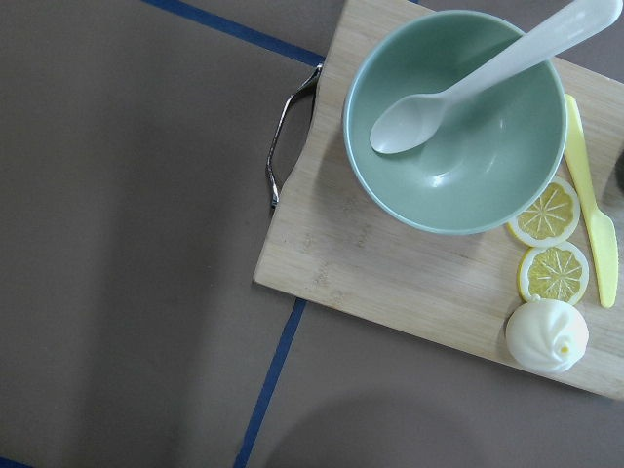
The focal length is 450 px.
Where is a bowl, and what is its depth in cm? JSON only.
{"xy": [468, 195], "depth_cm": 31.2}
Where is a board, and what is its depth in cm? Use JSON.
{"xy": [390, 274], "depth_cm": 35.3}
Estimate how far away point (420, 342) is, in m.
0.37
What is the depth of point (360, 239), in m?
0.35
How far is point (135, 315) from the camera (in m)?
0.36
